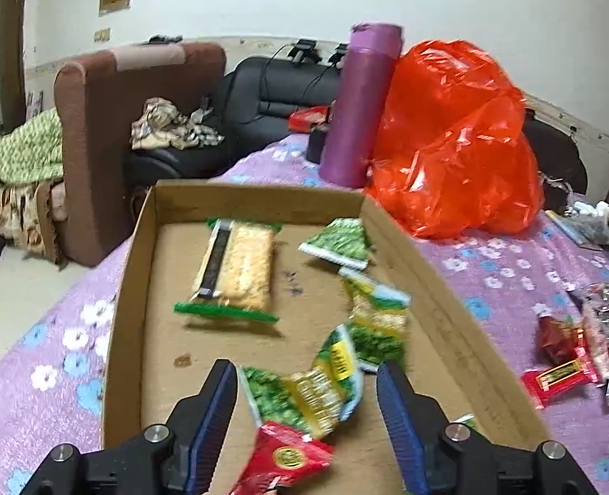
What depth would a depth sensor at the camera report for the brown sofa seen at (92, 146)?
Answer:
Around 40.0 inches.
Please estimate how far the shallow cardboard box seen at (128, 293) lies from the red packet seen at (271, 480).
Answer:
Around 5.1 inches.
How far does the camera sit from the purple flask seen at (364, 106)?
Answer:
Around 15.1 inches.
